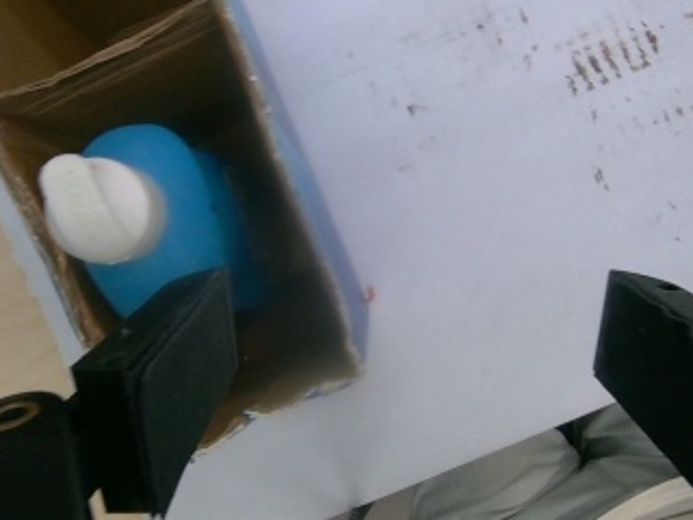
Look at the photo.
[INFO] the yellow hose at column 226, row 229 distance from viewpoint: no yellow hose visible
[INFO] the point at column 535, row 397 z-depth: 34.2 cm
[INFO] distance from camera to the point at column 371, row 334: 34.3 cm
